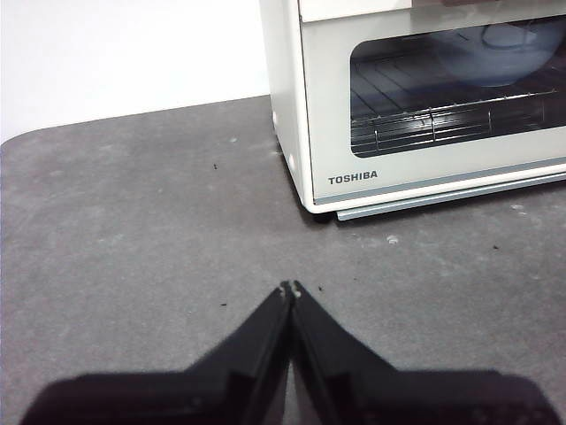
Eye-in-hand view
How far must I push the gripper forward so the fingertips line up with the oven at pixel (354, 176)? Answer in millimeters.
Around 217 millimeters to go.
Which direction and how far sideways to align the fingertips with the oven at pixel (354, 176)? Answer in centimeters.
Around 5.3 centimeters to the right.
